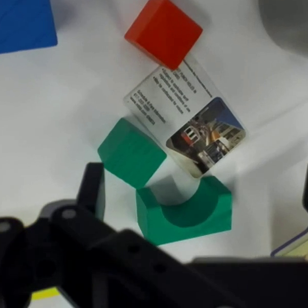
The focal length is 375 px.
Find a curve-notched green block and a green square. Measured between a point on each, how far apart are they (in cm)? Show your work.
Curve-notched green block: pixel (187, 218), depth ≈ 25.7 cm
Green square: pixel (131, 154), depth ≈ 22.3 cm
Difference in the image plane ≈ 6.0 cm
Depth difference = 25.7 − 22.3 = 3.4 cm
Total distance = √(difference in the image plane² + depth difference²) = √(6.0² + 3.4²) = 6.9 cm
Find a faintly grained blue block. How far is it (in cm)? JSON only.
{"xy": [15, 15], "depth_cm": 15.9}
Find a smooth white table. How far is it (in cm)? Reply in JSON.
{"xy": [20, 108], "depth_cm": 22.9}
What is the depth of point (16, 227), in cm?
10.8
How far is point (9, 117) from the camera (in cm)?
22.9
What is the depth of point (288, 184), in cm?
29.6
